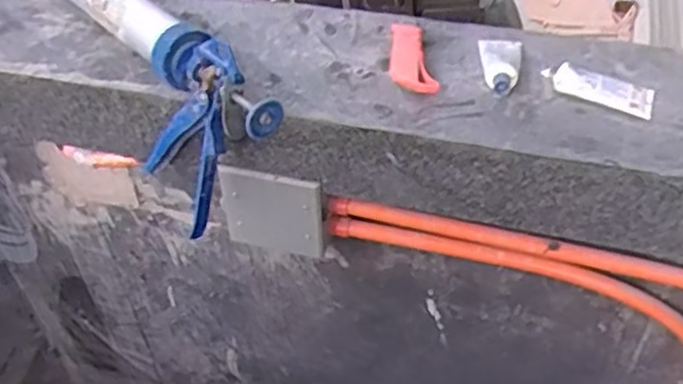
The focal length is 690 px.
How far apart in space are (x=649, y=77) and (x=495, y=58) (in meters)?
0.16

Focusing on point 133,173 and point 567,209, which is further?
point 133,173

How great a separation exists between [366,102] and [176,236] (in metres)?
0.43

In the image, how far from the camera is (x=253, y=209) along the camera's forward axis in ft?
2.69

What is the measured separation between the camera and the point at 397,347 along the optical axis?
1.06 m

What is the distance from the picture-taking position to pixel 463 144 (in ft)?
2.15

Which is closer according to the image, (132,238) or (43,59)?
(43,59)

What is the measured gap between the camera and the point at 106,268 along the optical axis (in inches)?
44.38

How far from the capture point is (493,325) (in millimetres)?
915

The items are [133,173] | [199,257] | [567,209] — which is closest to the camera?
[567,209]

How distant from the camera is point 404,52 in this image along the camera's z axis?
2.470ft

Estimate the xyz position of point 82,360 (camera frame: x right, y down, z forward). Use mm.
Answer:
(-523, 341, 1387)

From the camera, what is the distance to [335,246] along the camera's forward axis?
3.010 feet

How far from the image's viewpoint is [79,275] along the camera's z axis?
1164 millimetres

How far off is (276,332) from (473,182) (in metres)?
0.54

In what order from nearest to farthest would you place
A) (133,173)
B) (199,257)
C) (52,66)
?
(52,66) < (133,173) < (199,257)

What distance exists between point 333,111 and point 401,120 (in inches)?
2.89

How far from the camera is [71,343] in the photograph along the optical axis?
1.34 meters

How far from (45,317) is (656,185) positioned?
1.11 metres

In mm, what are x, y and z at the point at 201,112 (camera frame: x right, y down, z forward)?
(-147, -84, 719)

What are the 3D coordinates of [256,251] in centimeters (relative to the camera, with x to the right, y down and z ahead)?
(-12.0, 8.5, 97.2)

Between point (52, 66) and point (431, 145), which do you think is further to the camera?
point (52, 66)

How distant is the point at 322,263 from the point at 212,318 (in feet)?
0.95
